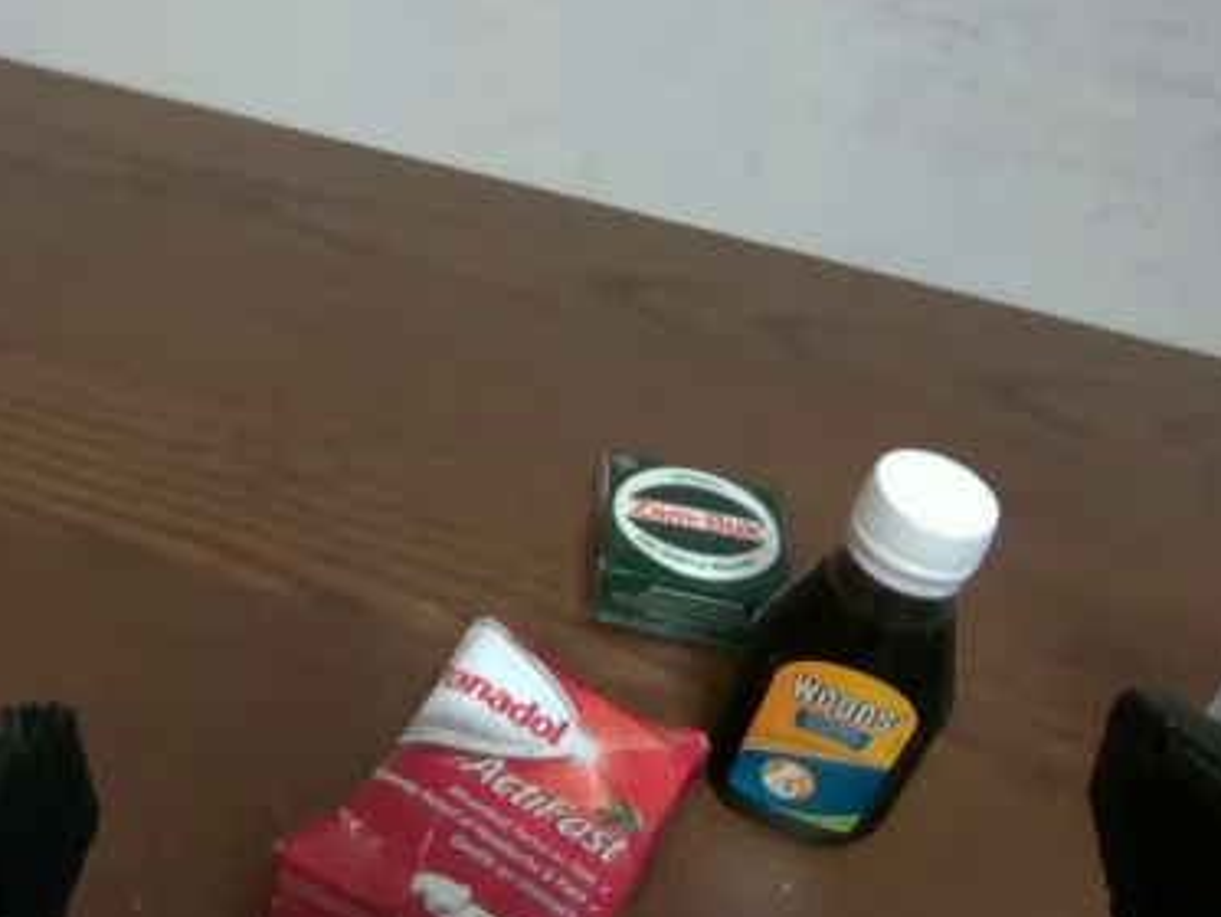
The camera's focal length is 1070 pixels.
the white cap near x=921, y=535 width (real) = 2.8 cm
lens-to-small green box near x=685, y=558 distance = 33.5 cm
